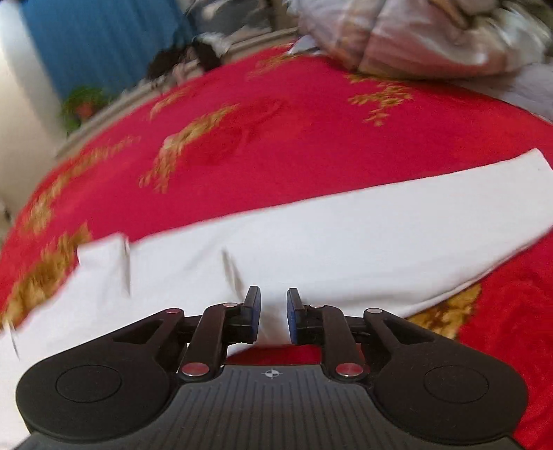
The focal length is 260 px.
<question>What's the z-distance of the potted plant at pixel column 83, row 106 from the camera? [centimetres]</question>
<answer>Estimated at 148.8cm.</answer>
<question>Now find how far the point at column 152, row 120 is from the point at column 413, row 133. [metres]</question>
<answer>They're about 0.798m apart.</answer>
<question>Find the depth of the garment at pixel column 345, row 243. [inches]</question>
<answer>Maybe 8.0in.</answer>
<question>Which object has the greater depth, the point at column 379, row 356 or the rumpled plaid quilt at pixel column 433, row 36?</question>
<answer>The rumpled plaid quilt at pixel column 433, row 36, by depth.</answer>
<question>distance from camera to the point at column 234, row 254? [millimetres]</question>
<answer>Depth: 227mm.</answer>
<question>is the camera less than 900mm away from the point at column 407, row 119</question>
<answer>Yep</answer>
